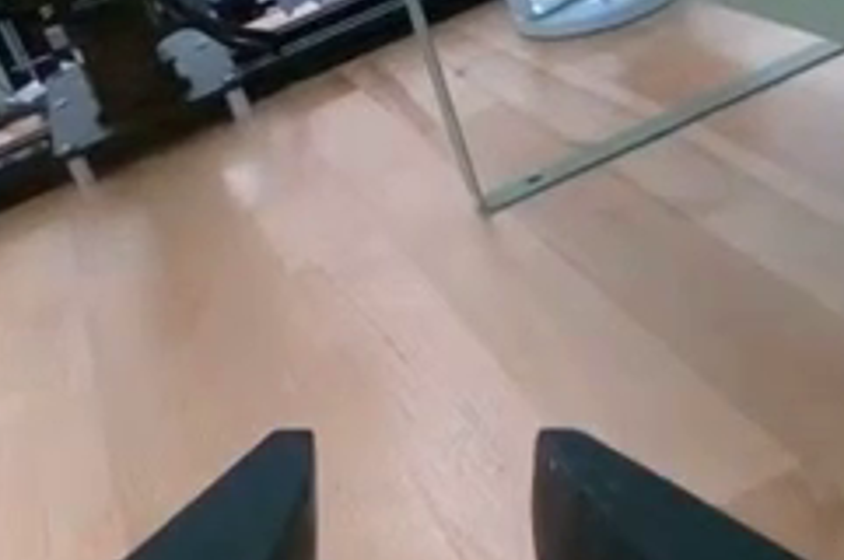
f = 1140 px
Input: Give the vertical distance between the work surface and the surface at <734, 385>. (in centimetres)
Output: approximately 0 cm
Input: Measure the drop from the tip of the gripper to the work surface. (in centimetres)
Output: approximately 15 cm
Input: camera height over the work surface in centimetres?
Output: approximately 22 cm
